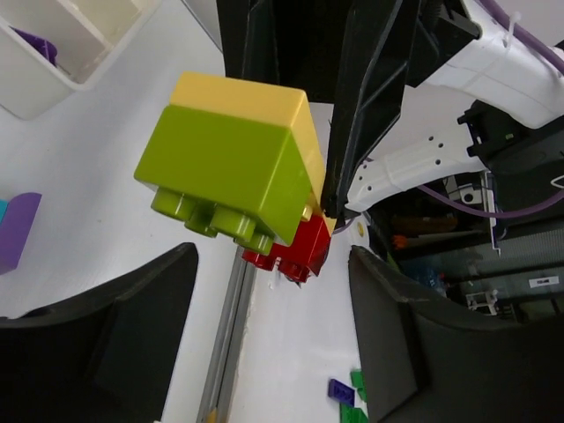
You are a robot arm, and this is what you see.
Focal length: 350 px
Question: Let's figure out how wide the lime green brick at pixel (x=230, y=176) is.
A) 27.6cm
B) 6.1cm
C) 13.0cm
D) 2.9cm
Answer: D) 2.9cm

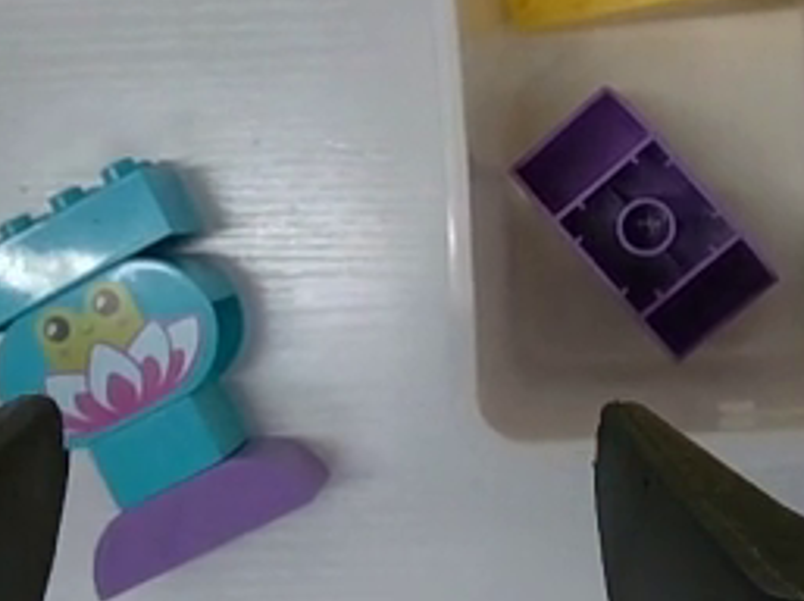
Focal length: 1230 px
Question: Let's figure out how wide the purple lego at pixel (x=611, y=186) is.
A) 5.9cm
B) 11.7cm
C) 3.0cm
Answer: C) 3.0cm

